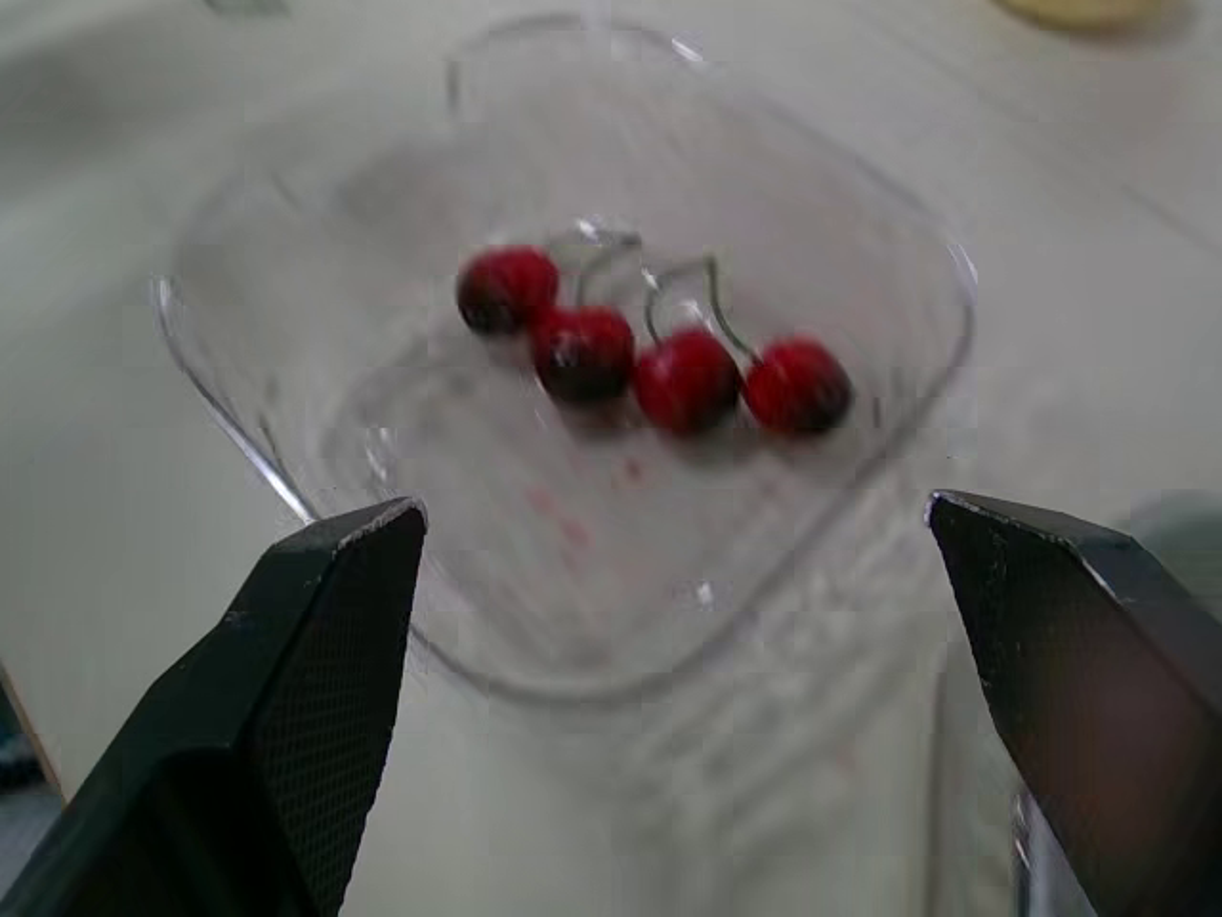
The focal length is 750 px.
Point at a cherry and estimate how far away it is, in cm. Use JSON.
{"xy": [506, 287], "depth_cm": 21.9}
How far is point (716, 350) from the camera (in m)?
0.21
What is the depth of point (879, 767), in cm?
18.4
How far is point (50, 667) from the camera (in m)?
0.20
